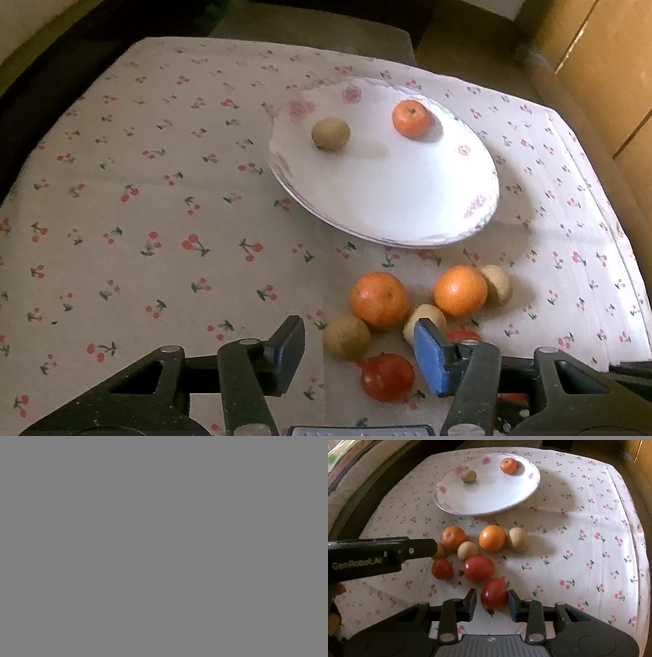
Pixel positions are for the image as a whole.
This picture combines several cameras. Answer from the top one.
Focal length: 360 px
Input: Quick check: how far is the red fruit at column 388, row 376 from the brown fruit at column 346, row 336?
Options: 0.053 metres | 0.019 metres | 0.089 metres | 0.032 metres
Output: 0.032 metres
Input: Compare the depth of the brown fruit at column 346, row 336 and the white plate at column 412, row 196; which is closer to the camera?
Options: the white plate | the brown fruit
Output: the brown fruit
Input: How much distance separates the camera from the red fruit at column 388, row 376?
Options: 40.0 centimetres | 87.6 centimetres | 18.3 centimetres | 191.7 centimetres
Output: 18.3 centimetres
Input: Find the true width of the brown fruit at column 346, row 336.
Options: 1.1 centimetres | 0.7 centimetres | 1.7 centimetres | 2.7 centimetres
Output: 2.7 centimetres
